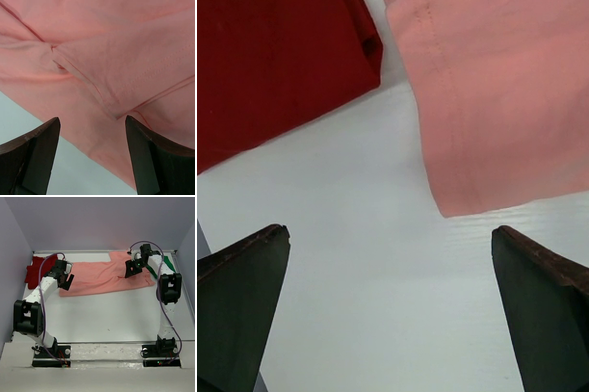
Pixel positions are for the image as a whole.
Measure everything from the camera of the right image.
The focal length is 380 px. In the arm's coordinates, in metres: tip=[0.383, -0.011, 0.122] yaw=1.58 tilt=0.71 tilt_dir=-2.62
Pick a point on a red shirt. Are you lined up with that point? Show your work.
Red shirt: pixel (235, 48)
Going straight down, the gripper lands at: (444, 180)
Error right in the image ≈ -0.136 m
Error up in the image ≈ 0.078 m
Image right, in the arm's axes = (cos(yaw), sin(yaw)) = (cos(1.58), sin(1.58)) = (-0.009, 1.000)
Image up, in the arm's axes = (-sin(yaw), cos(yaw)) = (-1.000, -0.009)
Move = error right * image right + error up * image up = -0.136 * (-0.009, 1.000) + 0.078 * (-1.000, -0.009) = (-0.077, -0.137) m
Target = tip + move = (0.383, -0.011) + (-0.077, -0.137) = (0.306, -0.148) m
Distance to move = sqrt((-0.077)^2 + (-0.137)^2) = 0.157 m
Lined up (within 0.02 m)? 0.157 >= 0.02, so no
